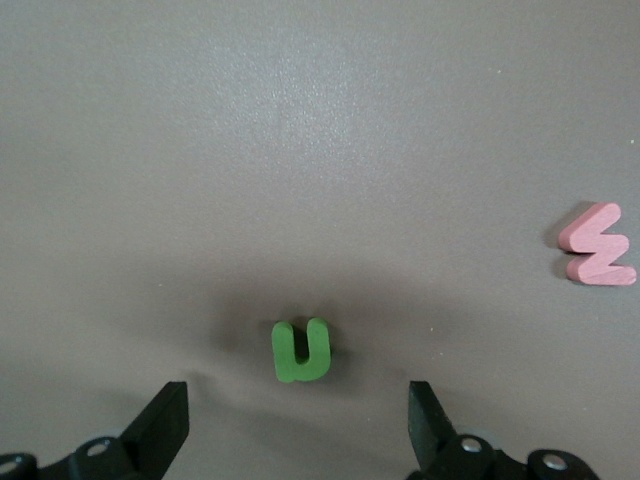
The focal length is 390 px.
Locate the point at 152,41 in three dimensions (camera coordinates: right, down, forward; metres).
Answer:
(-0.068, -0.080, 0.152)

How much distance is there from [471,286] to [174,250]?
126 millimetres

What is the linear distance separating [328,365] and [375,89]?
0.372ft

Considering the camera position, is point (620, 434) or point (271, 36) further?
point (620, 434)

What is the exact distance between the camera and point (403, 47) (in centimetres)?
15.4

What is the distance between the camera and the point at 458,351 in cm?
16.7

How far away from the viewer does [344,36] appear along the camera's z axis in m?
0.153

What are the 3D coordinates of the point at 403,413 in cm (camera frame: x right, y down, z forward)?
(3.5, 7.4, 17.0)

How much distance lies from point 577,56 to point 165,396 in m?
0.206

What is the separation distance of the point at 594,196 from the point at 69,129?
0.218 metres

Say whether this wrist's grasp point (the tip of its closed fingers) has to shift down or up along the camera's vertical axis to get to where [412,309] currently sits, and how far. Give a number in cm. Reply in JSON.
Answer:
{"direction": "up", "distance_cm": 3.4}

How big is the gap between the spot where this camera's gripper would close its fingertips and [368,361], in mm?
32

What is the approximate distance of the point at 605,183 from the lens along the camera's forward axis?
6.36 inches

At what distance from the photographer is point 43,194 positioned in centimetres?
15.7

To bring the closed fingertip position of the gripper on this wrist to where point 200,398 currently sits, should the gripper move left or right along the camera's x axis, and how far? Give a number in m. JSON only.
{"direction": "left", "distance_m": 0.043}

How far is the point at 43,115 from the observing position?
15.4cm

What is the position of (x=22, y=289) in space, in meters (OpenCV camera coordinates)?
(-0.126, 0.019, 0.161)

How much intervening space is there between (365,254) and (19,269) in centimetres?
14.4

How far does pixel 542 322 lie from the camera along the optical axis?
16.7 cm

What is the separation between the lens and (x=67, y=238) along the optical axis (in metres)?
0.159

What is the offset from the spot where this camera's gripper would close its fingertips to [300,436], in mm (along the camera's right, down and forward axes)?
(0, 22, 5)

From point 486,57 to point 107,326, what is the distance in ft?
0.631

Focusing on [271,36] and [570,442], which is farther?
[570,442]

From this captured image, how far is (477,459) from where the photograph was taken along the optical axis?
0.099 m
